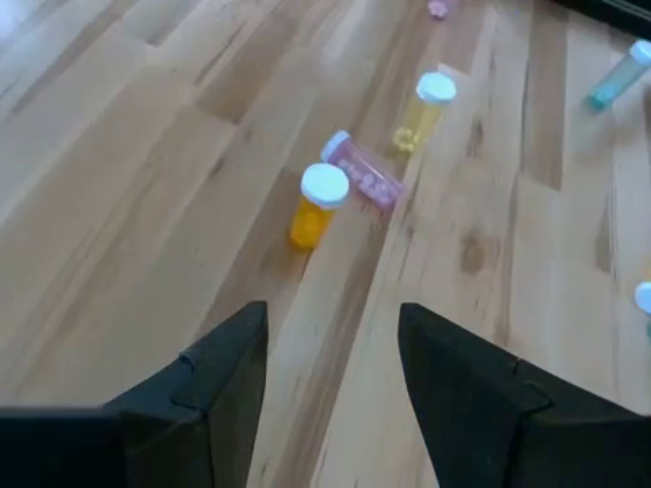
more remote of the point at (629, 41) and the point at (189, 122)	The point at (629, 41)
range to the point at (589, 376)	12 inches
greater camera distance (the point at (478, 29), the point at (236, 235))	The point at (478, 29)
the point at (605, 357) camera range	12 inches
sensor-to-point at (101, 323) distance	10 inches
